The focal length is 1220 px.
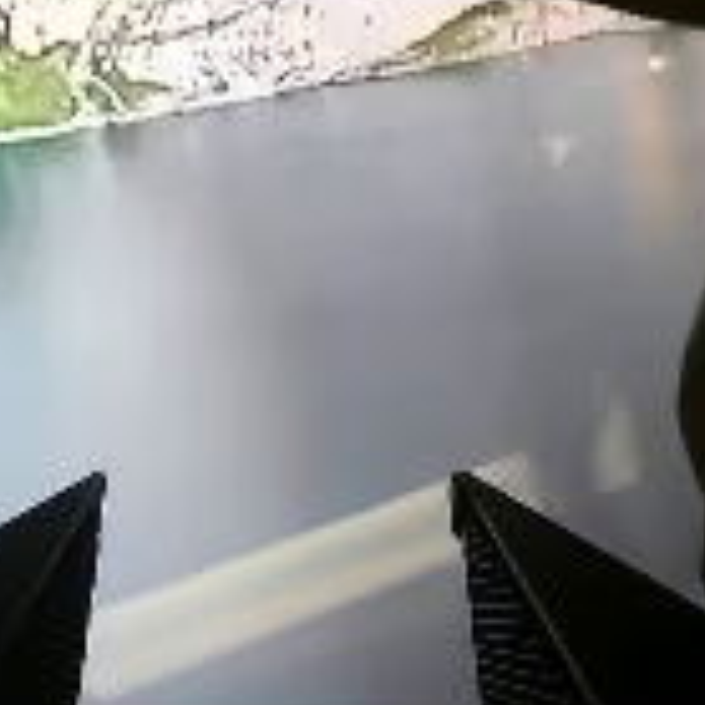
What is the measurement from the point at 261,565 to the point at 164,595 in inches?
1.11

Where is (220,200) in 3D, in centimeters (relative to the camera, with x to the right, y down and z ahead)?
(-3.4, -3.9, 31.1)

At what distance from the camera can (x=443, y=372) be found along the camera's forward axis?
353 millimetres

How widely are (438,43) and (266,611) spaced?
164 millimetres

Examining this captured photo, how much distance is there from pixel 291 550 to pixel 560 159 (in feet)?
0.470

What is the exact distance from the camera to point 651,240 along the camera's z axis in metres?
0.396

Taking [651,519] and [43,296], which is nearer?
[43,296]

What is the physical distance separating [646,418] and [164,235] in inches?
7.00

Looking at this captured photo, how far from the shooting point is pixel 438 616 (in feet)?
1.176

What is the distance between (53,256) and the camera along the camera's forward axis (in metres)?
0.287

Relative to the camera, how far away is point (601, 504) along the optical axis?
39.1 centimetres

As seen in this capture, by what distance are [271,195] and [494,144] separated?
77 millimetres

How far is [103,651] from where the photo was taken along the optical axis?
0.989ft

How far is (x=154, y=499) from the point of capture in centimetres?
30.6

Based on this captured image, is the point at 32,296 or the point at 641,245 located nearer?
the point at 32,296

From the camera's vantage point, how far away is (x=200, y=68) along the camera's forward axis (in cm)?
30.1

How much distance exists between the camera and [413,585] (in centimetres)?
35.2

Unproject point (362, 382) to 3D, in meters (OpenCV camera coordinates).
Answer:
(0.003, 0.008, 0.338)

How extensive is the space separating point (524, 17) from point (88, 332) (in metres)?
0.164

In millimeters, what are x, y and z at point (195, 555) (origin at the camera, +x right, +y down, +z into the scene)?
(-40, 52, 314)
